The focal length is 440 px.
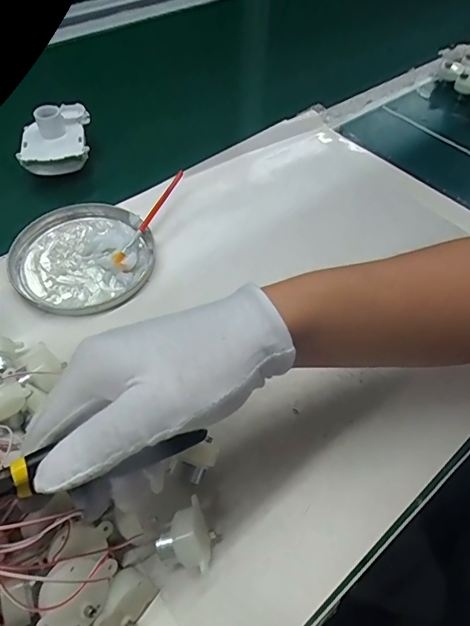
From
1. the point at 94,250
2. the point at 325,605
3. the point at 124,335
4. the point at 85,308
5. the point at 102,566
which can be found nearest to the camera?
the point at 124,335

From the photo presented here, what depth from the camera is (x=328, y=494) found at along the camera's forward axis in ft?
0.994

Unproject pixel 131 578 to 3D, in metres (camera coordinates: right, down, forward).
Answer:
(-0.057, 0.146, 0.244)

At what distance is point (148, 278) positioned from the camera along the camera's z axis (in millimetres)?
402

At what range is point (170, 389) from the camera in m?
0.188

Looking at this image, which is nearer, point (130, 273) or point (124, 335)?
point (124, 335)

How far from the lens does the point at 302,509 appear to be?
296 millimetres

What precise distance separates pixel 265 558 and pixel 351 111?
576 mm

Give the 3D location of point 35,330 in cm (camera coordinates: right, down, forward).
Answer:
(-16.6, 1.5, 36.8)

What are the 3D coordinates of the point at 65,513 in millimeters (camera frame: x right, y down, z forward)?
(-88, 104, 229)

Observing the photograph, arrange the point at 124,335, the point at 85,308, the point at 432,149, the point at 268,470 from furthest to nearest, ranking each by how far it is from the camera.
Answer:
the point at 432,149
the point at 85,308
the point at 268,470
the point at 124,335

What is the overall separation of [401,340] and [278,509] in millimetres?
139

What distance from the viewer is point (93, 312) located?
377 millimetres

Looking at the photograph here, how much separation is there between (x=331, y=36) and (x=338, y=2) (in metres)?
0.074

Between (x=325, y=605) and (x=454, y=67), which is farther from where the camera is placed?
(x=454, y=67)

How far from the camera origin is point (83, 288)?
15.44 inches

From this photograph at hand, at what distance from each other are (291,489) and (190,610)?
0.311 feet

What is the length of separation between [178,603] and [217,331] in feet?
0.561

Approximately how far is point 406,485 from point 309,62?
2.546 ft

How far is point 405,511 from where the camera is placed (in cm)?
29.4

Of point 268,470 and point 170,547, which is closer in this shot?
point 170,547

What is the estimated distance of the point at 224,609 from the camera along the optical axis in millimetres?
258

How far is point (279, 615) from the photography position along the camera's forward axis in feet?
0.845
